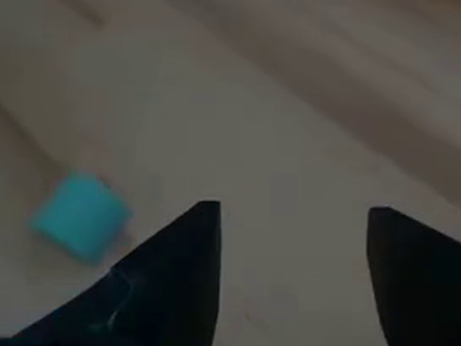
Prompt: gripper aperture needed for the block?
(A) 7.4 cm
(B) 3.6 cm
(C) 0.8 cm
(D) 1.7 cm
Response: (B) 3.6 cm

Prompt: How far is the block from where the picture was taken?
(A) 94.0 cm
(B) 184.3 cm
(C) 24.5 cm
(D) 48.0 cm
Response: (C) 24.5 cm

